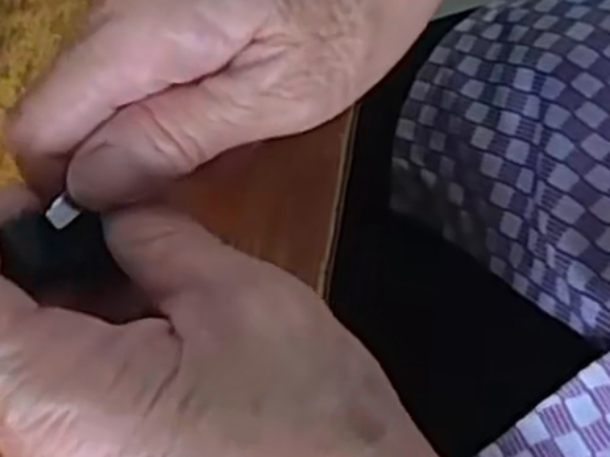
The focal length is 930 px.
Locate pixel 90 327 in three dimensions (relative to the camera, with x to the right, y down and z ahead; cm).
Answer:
(-4.4, 2.0, 18.7)

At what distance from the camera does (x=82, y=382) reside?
179 mm

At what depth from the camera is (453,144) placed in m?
0.461

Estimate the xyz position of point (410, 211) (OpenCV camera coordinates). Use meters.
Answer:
(0.054, -0.010, 0.495)

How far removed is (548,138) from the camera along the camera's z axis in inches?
15.89

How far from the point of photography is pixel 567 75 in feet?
1.362

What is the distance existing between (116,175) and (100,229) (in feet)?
0.046

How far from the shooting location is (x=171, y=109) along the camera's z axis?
0.678ft

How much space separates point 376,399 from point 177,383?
41mm

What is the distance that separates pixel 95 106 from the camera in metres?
0.205

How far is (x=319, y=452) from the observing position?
0.185 metres

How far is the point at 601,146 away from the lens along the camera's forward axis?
39.8 centimetres

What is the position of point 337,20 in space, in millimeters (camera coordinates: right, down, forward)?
(7, -45, 201)

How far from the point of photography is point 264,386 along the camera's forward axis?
0.619 ft

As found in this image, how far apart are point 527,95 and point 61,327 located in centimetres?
29.7

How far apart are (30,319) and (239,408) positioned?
1.76 inches
